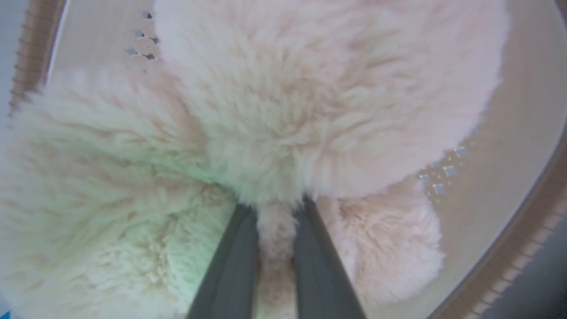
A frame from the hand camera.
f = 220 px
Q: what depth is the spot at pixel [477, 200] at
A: The spot at pixel [477, 200] sits about 105 mm away.
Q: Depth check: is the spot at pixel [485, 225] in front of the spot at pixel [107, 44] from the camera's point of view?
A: Yes
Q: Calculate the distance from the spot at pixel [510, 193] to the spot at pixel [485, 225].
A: I get 18 mm.
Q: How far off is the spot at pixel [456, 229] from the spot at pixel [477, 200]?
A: 18 mm
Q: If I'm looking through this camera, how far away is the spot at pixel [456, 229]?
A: Maybe 110 mm.
